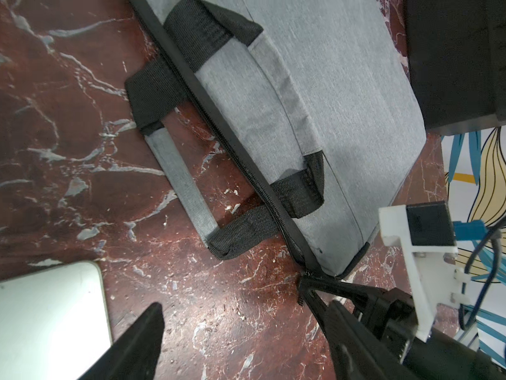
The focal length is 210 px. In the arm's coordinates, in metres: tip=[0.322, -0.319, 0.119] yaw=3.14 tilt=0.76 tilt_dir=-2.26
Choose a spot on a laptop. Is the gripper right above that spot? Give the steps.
Laptop: pixel (16, 322)
Where the gripper would land: (184, 262)
Offset right in the picture: about -0.100 m
Offset up in the picture: about -0.019 m
Picture right, in the arm's axes = (cos(yaw), sin(yaw)) = (cos(3.14), sin(3.14)) = (-1.000, 0.002)
Picture up, in the arm's axes = (-sin(yaw), cos(yaw)) = (-0.002, -1.000)
Move = offset right * picture right + offset up * picture up = -0.100 * (-1.000, 0.002) + (-0.019) * (-0.002, -1.000) = (0.100, 0.019) m
Target = tip + move = (0.322, -0.319) + (0.100, 0.019) = (0.422, -0.300) m
Distance to move = sqrt(0.100^2 + 0.019^2) = 0.102 m
Lined up (within 0.02 m)? 0.102 >= 0.02, so no
